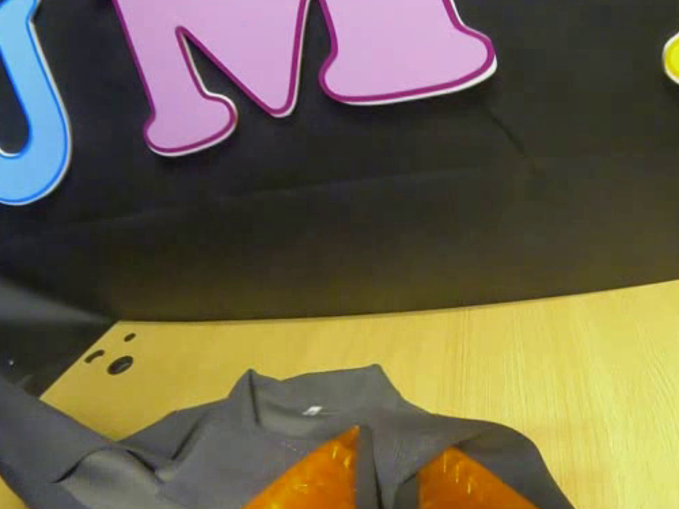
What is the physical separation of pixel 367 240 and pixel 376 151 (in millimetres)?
128

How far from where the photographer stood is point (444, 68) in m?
0.324

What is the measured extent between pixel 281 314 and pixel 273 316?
0.019 m

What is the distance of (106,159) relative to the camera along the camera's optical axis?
45.3cm

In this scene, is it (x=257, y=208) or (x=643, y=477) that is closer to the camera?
(x=643, y=477)

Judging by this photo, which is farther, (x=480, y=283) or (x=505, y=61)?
(x=480, y=283)

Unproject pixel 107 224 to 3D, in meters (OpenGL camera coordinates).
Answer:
(-0.318, 0.044, -0.535)

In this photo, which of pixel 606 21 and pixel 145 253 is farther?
pixel 145 253

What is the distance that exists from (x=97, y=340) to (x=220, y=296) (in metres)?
0.364

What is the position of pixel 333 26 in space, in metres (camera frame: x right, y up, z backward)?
(-0.009, 0.214, -0.316)

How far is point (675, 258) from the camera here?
0.414 metres

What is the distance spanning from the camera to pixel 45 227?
1.835 feet

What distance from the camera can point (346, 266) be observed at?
52.4cm

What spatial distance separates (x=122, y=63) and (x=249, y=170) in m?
0.191

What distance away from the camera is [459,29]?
298 millimetres

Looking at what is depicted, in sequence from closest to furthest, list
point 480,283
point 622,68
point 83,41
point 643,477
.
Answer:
point 643,477
point 622,68
point 83,41
point 480,283

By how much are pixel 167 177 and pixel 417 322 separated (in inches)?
14.48

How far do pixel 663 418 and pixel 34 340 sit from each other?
1.034 metres

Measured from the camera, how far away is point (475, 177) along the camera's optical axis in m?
0.398

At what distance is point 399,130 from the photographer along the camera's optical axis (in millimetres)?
376

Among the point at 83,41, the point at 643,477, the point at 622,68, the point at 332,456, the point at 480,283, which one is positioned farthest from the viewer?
the point at 480,283

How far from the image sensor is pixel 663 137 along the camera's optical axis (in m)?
0.318

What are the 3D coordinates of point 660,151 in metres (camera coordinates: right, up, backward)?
(0.310, 0.114, -0.329)
